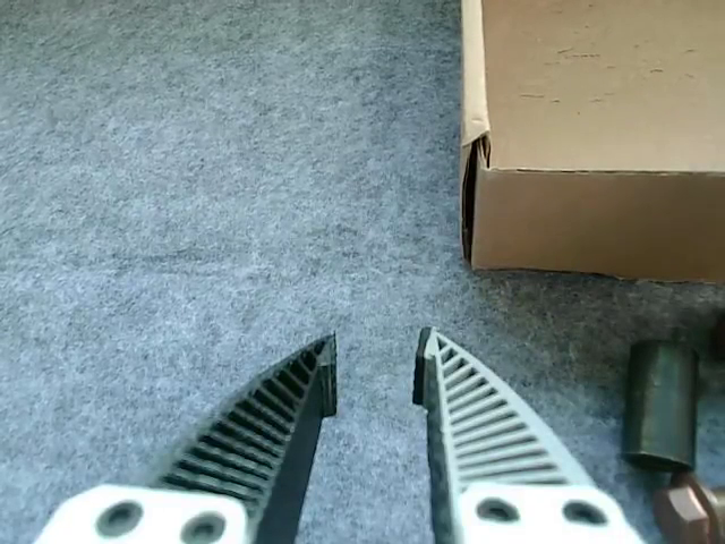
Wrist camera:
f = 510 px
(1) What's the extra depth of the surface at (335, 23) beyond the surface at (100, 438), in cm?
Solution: 7.7 cm
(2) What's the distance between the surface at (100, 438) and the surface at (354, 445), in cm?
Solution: 8.1 cm
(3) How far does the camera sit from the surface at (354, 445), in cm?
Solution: 15.4 cm
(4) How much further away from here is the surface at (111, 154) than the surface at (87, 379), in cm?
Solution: 4.4 cm
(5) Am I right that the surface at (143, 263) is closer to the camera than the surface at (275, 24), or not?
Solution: Yes
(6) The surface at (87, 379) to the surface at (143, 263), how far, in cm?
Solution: 4.4 cm
